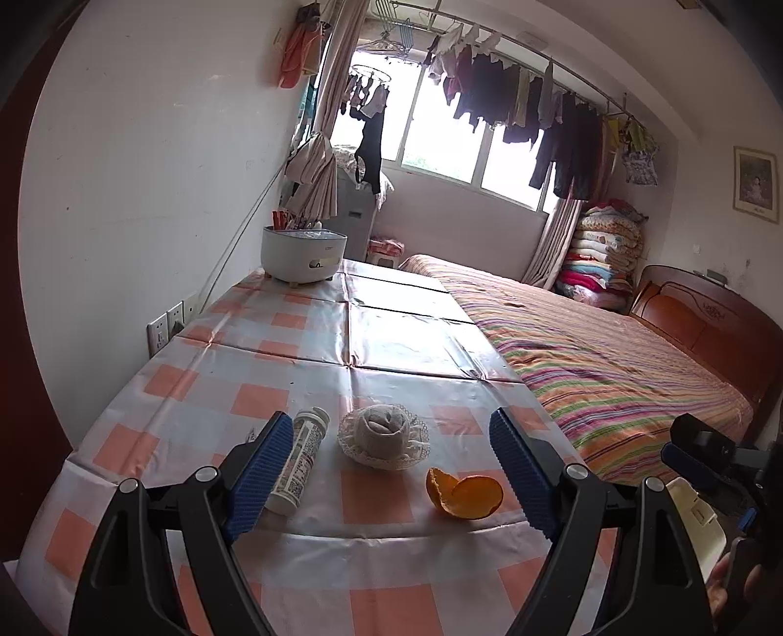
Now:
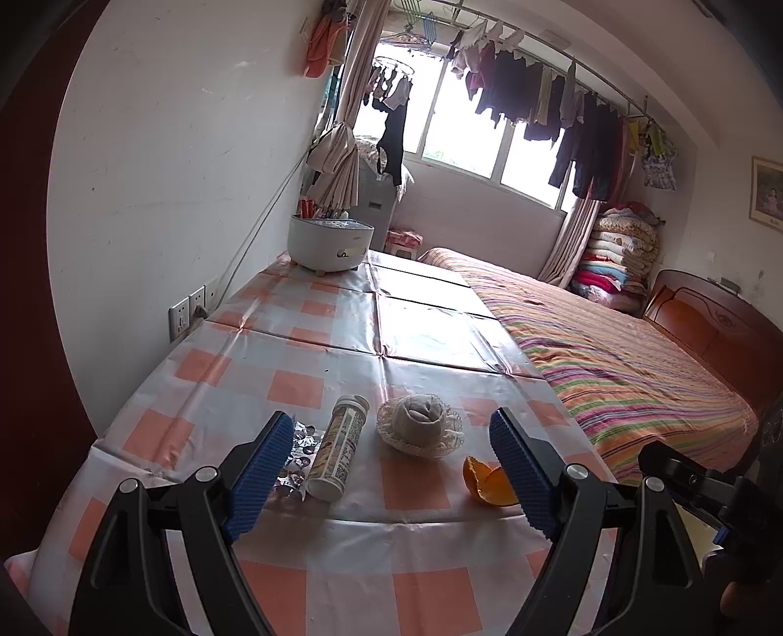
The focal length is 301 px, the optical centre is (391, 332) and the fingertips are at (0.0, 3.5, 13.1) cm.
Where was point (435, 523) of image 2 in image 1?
[397, 537]
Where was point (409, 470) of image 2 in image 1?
[371, 483]
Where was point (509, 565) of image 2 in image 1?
[478, 580]
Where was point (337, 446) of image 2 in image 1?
[291, 460]
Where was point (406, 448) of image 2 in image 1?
[367, 460]
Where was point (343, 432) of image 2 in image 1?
[299, 445]
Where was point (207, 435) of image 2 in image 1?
[172, 449]
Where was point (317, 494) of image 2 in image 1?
[274, 508]
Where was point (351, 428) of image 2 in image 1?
[307, 441]
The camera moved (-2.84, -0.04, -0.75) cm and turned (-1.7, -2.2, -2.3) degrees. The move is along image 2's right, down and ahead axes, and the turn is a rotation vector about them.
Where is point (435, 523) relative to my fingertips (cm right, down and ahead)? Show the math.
Match in image 1: (397, 537)
Lens distortion: too large to triangulate
Estimated depth: about 19.8 cm
Right of the camera: about 3.4 cm
Down from the camera: about 14.9 cm
Offset = (right, down, depth) - fingertips = (3.4, 14.9, 19.8) - (0.0, 3.5, 13.1) = (3.4, 11.4, 6.7) cm
Between the fingers? no
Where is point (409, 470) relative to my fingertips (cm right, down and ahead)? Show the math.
Match in image 1: (371, 483)
Lens distortion: too large to triangulate
Estimated depth: about 24.4 cm
Right of the camera: about 1.6 cm
Down from the camera: about 12.2 cm
Offset = (right, down, depth) - fingertips = (1.6, 12.2, 24.4) - (0.0, 3.5, 13.1) = (1.6, 8.7, 11.3) cm
Between the fingers? no
